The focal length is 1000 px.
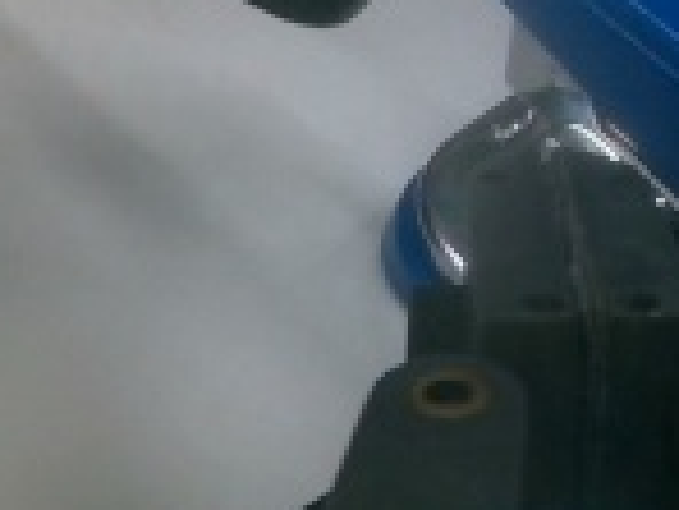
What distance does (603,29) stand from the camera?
102 millimetres

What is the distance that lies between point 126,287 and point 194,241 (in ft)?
0.040

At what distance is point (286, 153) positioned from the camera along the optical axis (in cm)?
16.4

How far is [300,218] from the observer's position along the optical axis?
157 mm

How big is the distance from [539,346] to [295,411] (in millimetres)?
72

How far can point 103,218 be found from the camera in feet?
0.523

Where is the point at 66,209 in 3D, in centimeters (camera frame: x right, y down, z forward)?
(-4.2, -0.8, 16.1)

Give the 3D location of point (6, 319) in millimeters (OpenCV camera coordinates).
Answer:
(-47, 9, 151)

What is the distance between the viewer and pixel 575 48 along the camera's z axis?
0.106 m

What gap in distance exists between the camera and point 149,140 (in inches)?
6.60

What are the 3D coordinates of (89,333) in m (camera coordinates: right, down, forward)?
(-0.035, 0.011, 0.149)

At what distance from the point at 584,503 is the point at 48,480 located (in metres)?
0.084

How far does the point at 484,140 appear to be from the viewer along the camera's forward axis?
136 millimetres

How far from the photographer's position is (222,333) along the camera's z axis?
147 mm

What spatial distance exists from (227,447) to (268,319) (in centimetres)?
2.0

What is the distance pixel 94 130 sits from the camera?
0.169 metres

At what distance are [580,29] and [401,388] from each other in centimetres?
5.4
